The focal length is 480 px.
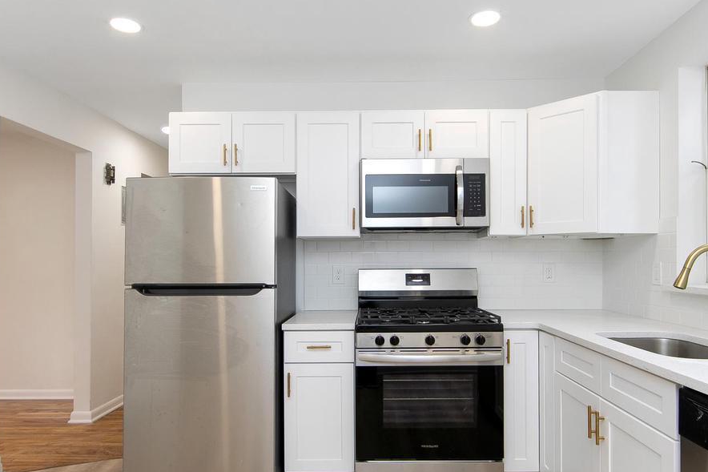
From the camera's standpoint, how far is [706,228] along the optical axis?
225 cm

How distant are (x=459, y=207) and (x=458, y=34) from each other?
0.91m

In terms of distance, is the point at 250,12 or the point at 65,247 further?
the point at 65,247

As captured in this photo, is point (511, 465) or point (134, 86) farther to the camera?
point (134, 86)

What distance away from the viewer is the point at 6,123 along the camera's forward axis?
3271 millimetres

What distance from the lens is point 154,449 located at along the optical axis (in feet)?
8.08

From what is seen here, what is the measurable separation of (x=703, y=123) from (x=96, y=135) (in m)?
4.16

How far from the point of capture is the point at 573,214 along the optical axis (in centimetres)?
261

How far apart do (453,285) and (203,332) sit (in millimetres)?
1531

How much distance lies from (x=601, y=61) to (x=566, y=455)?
2297mm

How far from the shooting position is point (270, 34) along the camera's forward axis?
273 cm

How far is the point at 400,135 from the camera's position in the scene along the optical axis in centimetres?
297

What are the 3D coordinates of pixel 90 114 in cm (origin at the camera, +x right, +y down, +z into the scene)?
(-198, -89, 405)

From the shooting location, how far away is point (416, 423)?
2.40 meters

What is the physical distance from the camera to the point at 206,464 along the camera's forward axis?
2426 mm

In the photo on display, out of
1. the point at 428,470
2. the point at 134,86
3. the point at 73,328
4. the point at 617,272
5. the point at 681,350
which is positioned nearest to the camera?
the point at 681,350

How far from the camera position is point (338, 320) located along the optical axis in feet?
8.93

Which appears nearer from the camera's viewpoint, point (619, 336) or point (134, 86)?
point (619, 336)

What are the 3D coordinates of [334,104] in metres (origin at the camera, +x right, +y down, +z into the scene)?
(-0.11, -0.85, 3.35)

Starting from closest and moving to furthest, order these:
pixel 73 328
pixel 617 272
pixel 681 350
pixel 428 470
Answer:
1. pixel 681 350
2. pixel 428 470
3. pixel 617 272
4. pixel 73 328

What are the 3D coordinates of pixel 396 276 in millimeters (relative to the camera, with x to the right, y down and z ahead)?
(287, 277, 3112)

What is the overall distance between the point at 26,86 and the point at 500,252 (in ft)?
10.4

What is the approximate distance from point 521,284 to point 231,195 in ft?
6.27
